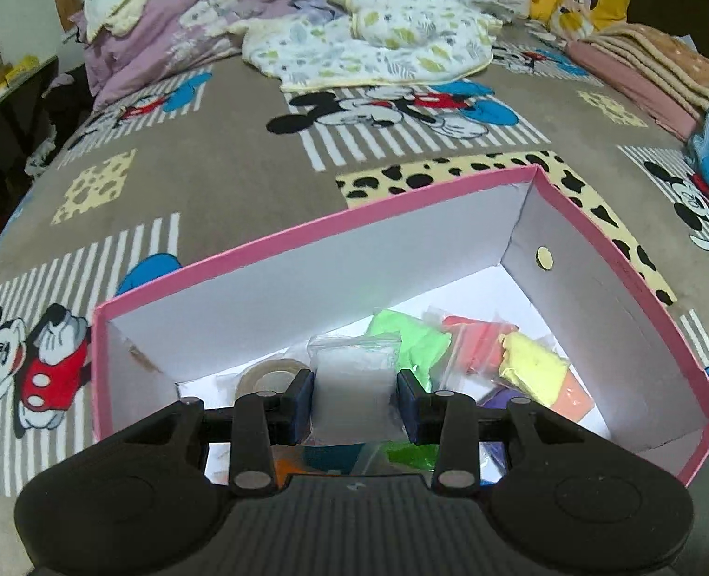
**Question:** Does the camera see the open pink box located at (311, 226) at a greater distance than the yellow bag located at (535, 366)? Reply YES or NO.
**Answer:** NO

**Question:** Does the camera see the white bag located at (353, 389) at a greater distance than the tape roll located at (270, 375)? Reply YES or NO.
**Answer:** NO

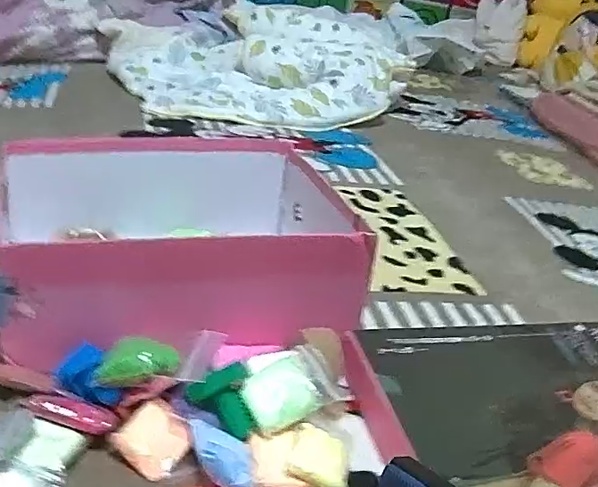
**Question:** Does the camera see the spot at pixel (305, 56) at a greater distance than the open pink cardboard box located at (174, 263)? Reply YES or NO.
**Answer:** YES

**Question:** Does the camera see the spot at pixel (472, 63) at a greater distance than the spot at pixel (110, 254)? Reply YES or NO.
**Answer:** YES

